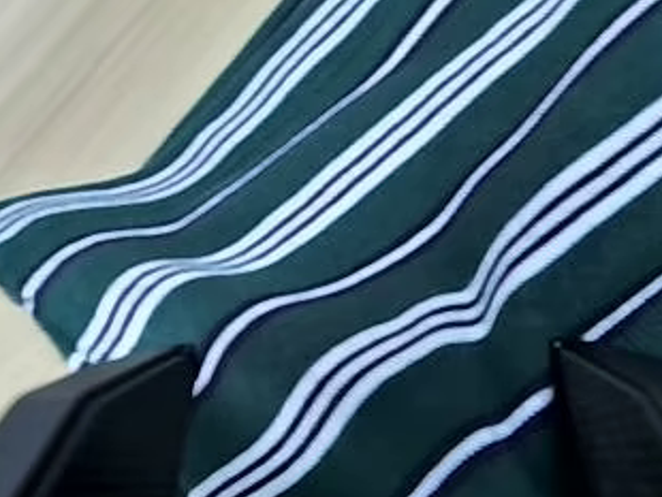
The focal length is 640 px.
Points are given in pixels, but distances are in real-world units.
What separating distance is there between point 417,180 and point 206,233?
0.144 ft

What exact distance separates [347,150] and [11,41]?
0.445 ft

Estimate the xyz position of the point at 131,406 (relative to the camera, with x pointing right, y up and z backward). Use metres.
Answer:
(-0.023, -0.019, -0.074)

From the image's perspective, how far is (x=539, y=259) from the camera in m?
0.10

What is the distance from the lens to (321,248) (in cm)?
12.1

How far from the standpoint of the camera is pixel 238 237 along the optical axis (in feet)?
0.42

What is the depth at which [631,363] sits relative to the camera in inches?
3.07

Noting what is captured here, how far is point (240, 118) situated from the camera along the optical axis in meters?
0.15

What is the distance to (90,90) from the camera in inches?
7.02

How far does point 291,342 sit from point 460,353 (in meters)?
0.03

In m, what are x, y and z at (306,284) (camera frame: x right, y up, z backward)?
(-0.004, -0.007, -0.116)

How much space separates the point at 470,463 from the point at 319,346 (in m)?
0.03

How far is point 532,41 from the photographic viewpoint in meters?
0.12

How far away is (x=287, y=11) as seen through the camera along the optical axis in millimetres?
155

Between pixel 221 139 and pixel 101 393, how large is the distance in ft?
0.28

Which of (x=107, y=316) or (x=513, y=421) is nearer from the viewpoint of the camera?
(x=513, y=421)

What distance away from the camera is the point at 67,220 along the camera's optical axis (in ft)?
0.48

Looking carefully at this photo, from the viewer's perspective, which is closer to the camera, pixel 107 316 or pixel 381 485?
pixel 381 485

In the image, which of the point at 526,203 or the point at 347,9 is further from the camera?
the point at 347,9

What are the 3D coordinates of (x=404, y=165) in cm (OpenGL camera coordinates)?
(1.4, 1.5, -12.3)

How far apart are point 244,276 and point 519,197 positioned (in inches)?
2.00
